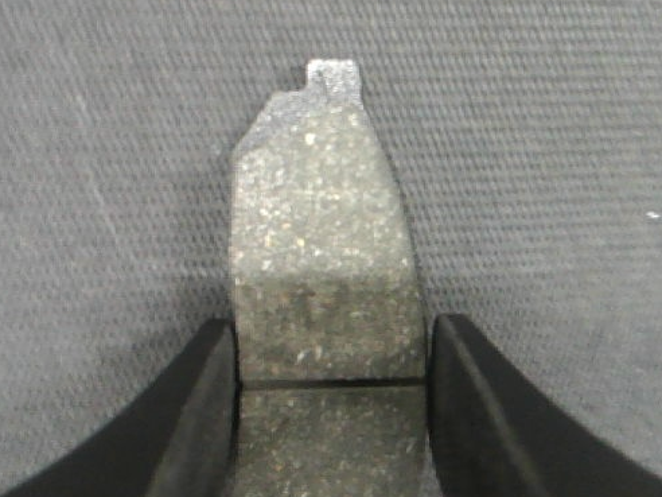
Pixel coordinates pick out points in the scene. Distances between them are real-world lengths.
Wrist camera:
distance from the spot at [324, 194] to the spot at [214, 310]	4.1cm.
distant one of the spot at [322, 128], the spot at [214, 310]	The spot at [214, 310].
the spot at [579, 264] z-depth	15.1cm.
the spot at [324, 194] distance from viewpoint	11.9cm.
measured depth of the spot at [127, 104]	13.6cm.
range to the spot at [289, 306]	11.8cm.
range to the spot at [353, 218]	11.7cm.
